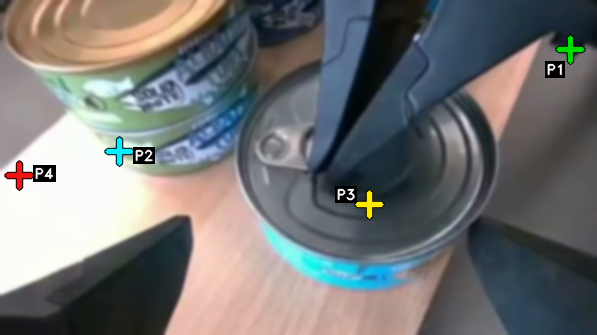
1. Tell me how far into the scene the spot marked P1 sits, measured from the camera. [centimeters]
6.9 cm
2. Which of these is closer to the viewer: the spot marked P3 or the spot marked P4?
the spot marked P3
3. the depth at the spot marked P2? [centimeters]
15.1 cm
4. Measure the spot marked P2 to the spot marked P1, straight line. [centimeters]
15.1 cm
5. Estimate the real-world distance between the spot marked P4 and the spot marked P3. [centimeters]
16.7 cm
